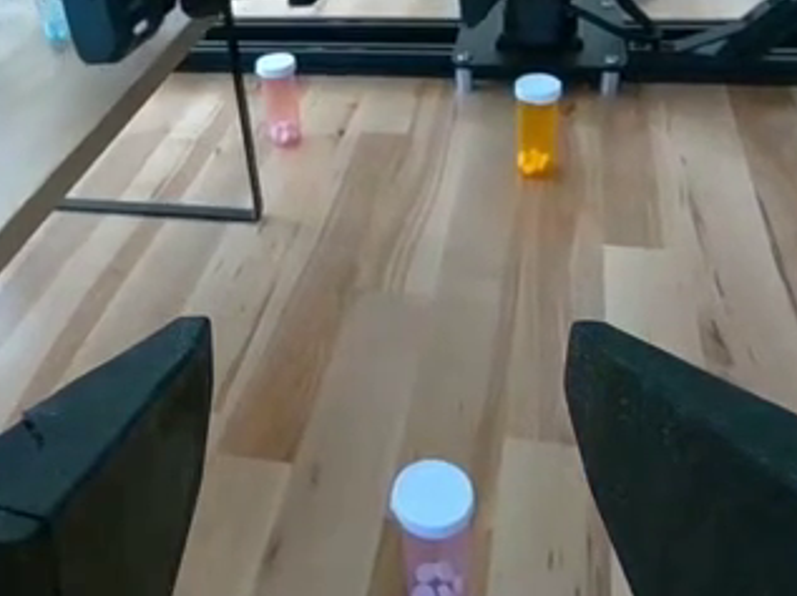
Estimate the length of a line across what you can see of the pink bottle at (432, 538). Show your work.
Actual span ≈ 2.2 cm
Edge pixels: (401, 538), (468, 538)
Span in the image = 468 - 401 = 67 px
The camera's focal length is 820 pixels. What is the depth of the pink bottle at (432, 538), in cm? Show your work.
Depth = focal length · actual span / span in the image = 820 · 2.2 / 67 = 26.9 cm
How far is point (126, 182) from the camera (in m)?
0.569
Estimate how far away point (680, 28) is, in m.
0.611
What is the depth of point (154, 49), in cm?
37.6
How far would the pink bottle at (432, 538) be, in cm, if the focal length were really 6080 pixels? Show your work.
Depth = focal length · actual span / span in the image = 6080 · 2.2 / 67 = 199.6 cm
